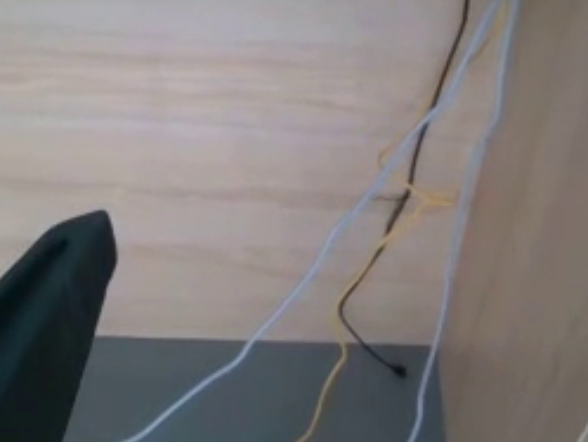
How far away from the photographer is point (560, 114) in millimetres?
700

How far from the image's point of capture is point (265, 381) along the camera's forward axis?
1.177 m

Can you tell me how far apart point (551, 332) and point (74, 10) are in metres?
0.595

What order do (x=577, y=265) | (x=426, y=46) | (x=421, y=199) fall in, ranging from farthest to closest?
(x=421, y=199) → (x=426, y=46) → (x=577, y=265)

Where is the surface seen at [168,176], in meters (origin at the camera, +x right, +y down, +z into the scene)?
(-0.155, -0.053, 1.033)

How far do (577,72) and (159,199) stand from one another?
0.578 m

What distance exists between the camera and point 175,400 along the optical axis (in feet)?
3.802

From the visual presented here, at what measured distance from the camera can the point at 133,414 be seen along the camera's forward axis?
114.7 centimetres

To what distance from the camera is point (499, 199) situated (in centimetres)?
88.4

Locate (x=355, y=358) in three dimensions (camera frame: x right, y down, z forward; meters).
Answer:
(0.096, 0.211, 1.200)

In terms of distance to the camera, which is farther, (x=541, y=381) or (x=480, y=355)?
(x=480, y=355)

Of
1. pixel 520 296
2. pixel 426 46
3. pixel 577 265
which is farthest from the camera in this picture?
pixel 426 46

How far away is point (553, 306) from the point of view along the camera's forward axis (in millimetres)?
682

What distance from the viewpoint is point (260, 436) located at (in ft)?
3.677

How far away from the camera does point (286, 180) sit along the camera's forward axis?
3.362ft

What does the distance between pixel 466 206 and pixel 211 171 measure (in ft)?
1.082

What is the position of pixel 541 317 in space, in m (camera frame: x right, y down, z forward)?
(0.230, 0.091, 0.719)

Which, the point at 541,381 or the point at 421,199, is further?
the point at 421,199

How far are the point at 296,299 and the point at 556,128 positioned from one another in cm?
55.4

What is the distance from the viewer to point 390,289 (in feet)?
3.753

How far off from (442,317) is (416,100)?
0.378 metres

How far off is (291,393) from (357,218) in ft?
0.953
